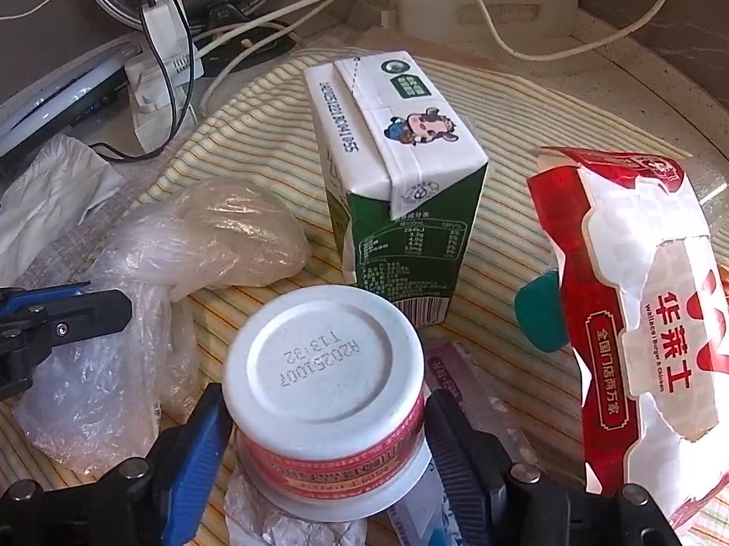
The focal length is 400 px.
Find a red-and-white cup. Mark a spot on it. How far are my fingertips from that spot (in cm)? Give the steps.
Where the fingertips would meet: at (328, 397), depth ≈ 12.9 cm
Red-and-white cup: at (329, 395), depth ≈ 10.1 cm
Ahead = object depth - fingertip depth = 10.1 - 12.9 = -2.8 cm
Right of the fingertips ≈ 0.0 cm
Down from the fingertips ≈ -0.9 cm
Total distance = √(ahead² + right² + down²) = √((-2.8)² + 0.0² + (-0.9)²) = 2.9 cm
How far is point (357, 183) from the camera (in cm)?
9.4
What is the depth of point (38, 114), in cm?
28.5
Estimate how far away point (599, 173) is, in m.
0.103
